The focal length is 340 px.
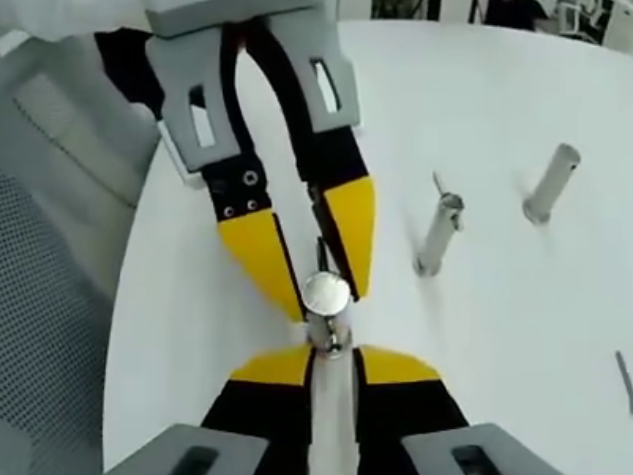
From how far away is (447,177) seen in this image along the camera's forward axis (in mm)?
252

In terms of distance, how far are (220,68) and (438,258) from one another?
0.151 metres

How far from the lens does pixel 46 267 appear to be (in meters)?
0.185

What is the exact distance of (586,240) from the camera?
205 mm

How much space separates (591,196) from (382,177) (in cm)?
20.1

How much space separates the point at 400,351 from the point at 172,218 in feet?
0.605

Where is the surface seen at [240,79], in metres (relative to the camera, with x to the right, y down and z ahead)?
(-0.091, -0.185, 0.361)

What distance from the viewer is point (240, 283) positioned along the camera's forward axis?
0.678ft

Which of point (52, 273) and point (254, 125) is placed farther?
point (254, 125)

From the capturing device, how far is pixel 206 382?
6.67 inches

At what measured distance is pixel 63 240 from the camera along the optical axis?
0.679ft

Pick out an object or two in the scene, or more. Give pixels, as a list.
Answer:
- spare cotter pin (627, 385)

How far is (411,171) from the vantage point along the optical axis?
257mm

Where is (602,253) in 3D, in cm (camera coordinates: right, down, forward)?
(22.6, 2.0, 19.7)

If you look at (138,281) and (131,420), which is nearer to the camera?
(131,420)

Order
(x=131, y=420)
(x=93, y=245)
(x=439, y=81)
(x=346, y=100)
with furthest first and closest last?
(x=439, y=81)
(x=93, y=245)
(x=131, y=420)
(x=346, y=100)

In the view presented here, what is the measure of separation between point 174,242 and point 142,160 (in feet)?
0.400

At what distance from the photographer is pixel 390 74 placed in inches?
13.87
